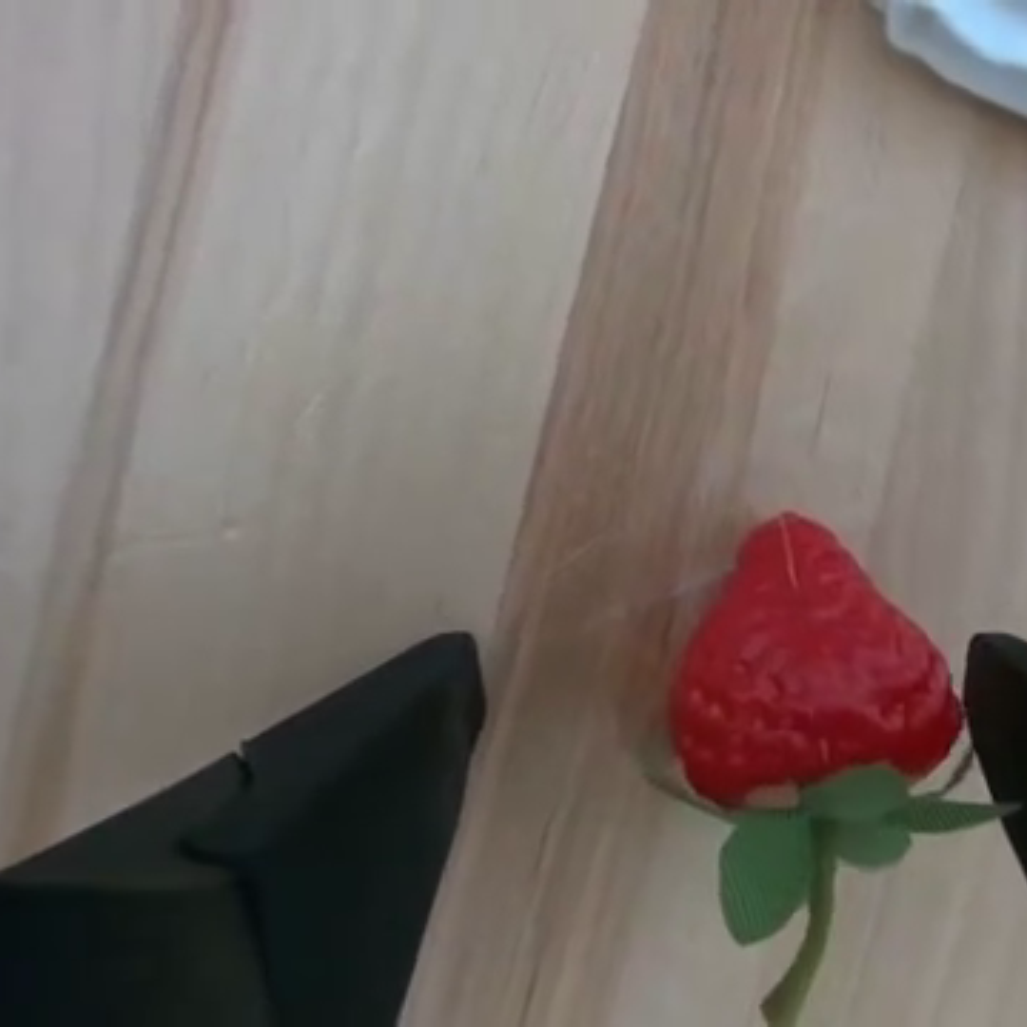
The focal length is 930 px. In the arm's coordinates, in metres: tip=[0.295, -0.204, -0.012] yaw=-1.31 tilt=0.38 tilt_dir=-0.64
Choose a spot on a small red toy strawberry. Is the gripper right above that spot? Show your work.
Small red toy strawberry: pixel (811, 697)
Going straight down, the gripper lands at: (723, 684)
Offset right in the image ≈ -0.002 m
Offset up in the image ≈ 0.006 m
Image right, in the arm's axes = (cos(yaw), sin(yaw)) = (cos(-1.31), sin(-1.31)) = (0.258, -0.966)
Image up, in the arm's axes = (-sin(yaw), cos(yaw)) = (0.966, 0.258)
Move = offset right · image right + offset up · image up = -0.002 · (0.258, -0.966) + 0.006 · (0.966, 0.258) = (0.005, 0.003) m
Target = tip + move = (0.295, -0.204) + (0.005, 0.003) = (0.300, -0.201) m
Length of the move = √(0.005² + 0.003²) = 0.006 m
Lined up (within 0.02 m)? 0.006 < 0.02, so yes
